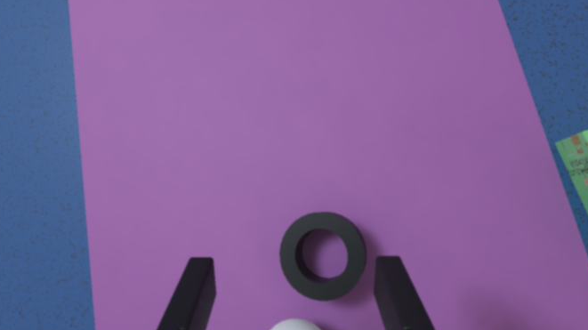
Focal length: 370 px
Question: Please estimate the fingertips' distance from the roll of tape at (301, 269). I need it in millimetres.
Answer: The fingertips are 78 millimetres from the roll of tape at (301, 269).

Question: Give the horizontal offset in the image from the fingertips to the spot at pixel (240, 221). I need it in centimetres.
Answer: Just about 3.7 centimetres left.

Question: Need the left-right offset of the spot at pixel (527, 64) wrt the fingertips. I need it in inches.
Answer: 5.6 inches right.

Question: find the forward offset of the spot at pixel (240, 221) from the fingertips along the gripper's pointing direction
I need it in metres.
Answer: 0.102 metres more.

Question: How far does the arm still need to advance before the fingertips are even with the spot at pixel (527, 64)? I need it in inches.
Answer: 4.0 inches forward.

